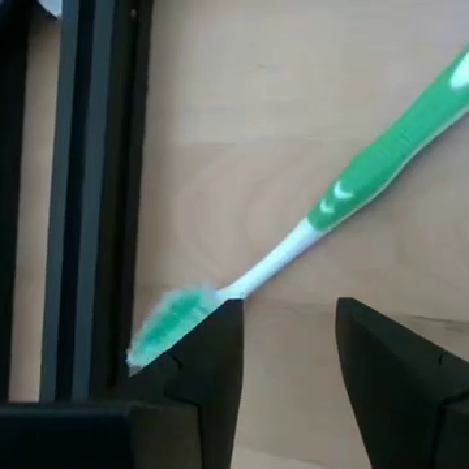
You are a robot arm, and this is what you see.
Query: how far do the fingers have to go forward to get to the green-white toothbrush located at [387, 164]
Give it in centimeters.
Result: 2.1 centimeters
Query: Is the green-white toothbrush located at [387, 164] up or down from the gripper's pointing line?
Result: up
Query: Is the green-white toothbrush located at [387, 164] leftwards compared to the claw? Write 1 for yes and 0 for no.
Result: 0
